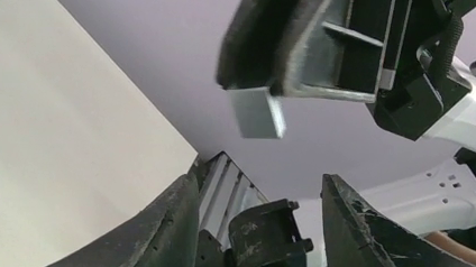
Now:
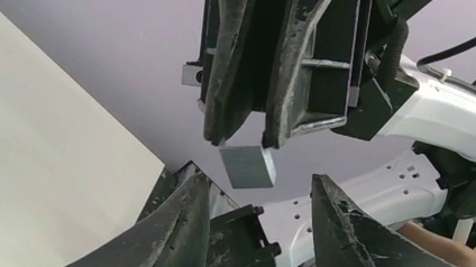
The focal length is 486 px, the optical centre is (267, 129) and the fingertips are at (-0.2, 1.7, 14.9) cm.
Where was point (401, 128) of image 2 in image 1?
[448, 131]
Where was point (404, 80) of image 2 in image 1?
[457, 80]
